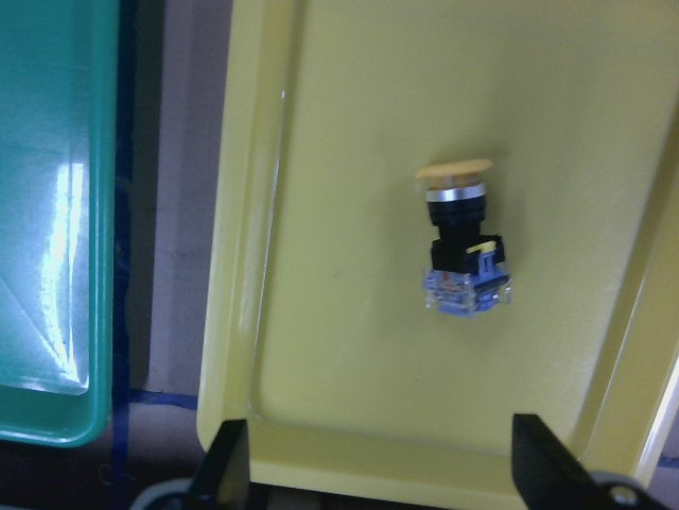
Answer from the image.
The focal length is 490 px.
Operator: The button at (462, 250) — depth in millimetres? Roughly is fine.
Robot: 249mm.
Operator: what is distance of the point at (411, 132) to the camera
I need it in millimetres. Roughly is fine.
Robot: 262mm.
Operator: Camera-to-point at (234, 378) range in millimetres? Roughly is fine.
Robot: 280mm.
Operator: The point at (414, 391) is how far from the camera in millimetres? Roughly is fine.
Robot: 301mm.
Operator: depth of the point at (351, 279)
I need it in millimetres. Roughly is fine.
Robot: 283mm.
